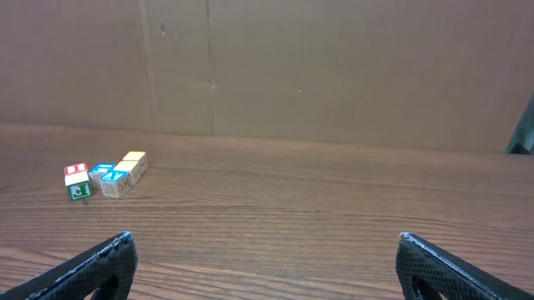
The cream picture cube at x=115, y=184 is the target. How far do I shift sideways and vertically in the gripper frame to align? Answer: Left: 22.6 centimetres, then down: 14.6 centimetres
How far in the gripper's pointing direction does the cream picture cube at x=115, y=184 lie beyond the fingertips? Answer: 27.3 centimetres
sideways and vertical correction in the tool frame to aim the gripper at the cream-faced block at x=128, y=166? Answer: Left: 22.5 centimetres, then down: 13.8 centimetres
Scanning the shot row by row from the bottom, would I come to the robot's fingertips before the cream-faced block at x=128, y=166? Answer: Yes
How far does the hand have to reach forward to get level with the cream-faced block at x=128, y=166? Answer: 31.7 centimetres
